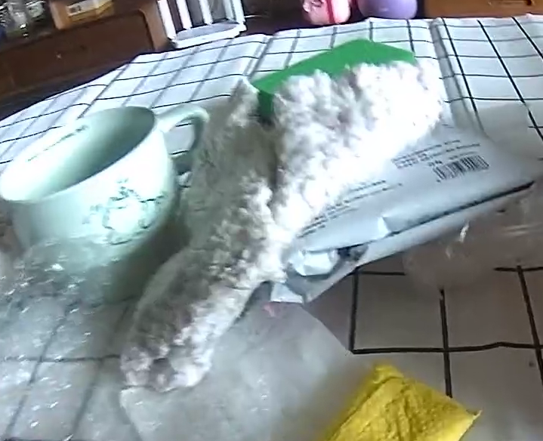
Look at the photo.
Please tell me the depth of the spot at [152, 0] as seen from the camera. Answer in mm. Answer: 1666mm
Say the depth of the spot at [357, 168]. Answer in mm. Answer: 207mm
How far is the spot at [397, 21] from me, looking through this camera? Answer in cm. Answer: 54.1cm
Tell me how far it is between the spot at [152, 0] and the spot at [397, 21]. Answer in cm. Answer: 133.1cm
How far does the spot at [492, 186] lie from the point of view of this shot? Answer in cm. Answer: 20.3cm
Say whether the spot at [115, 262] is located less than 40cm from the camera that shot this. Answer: yes
